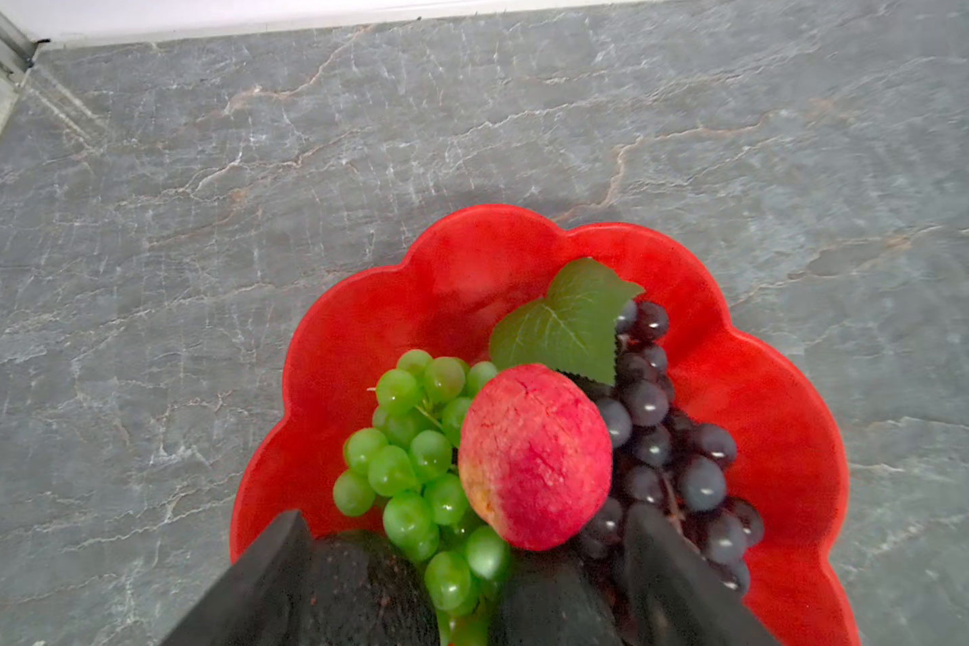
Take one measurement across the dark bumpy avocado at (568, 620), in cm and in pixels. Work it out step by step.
True size ~ 4.1 cm
Edge pixels: (493, 620), (612, 620)
Apparent size = 612 - 493 = 119 px
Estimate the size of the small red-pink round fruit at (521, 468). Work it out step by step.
True size ~ 5.2 cm
Edge pixels: (478, 513), (588, 399)
Apparent size = sqrt((588 - 478)**2 + (513 - 399)**2) = 158 px
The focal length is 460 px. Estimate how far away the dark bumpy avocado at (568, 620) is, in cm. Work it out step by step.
Depth = focal length * true size / apparent size = 460 * 4.1 / 119 = 15.8 cm
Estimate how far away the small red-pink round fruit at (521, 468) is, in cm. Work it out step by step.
Depth = focal length * true size / apparent size = 460 * 5.2 / 158 = 15.1 cm
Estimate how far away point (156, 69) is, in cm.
38.4
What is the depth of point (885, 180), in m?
0.29
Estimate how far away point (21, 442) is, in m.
0.27
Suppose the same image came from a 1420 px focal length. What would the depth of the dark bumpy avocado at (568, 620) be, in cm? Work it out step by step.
Depth = focal length * true size / apparent size = 1420 * 4.1 / 119 = 48.9 cm
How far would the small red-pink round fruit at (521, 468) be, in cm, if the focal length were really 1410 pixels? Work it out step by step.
Depth = focal length * true size / apparent size = 1410 * 5.2 / 158 = 46.4 cm
